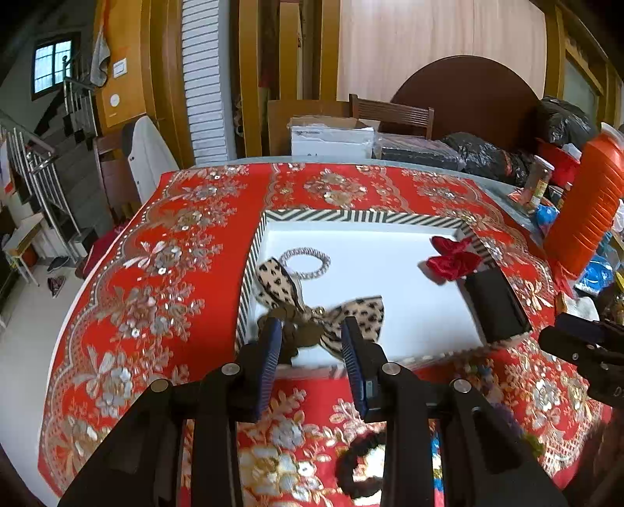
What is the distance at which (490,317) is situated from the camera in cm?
22.2

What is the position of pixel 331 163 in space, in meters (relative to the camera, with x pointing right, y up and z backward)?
(0.049, 0.253, -0.578)

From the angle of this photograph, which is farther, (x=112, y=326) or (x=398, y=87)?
(x=398, y=87)

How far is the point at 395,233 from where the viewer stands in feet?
1.19

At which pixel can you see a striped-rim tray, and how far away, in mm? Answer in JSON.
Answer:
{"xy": [324, 215], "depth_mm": 345}

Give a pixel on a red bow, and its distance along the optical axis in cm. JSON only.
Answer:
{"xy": [454, 257], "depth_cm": 29.9}

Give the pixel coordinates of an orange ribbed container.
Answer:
(589,203)

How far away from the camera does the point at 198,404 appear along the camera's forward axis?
57mm

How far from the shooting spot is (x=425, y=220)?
1.147ft

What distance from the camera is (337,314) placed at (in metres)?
0.22

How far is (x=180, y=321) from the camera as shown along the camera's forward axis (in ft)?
0.79

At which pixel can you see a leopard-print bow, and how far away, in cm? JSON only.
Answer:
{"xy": [277, 281], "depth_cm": 24.6}

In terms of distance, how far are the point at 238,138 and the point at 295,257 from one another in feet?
3.66

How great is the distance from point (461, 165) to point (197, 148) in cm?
117.8

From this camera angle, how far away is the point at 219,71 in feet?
2.50

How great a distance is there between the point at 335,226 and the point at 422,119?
0.88m

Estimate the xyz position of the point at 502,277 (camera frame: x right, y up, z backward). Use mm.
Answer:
(251, -20, -245)

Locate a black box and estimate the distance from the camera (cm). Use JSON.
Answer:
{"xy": [495, 304], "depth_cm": 22.5}

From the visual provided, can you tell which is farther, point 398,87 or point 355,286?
point 398,87

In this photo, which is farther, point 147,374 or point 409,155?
point 409,155

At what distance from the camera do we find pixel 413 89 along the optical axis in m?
0.88

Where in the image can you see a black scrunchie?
(361, 466)

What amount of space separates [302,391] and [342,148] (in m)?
0.68
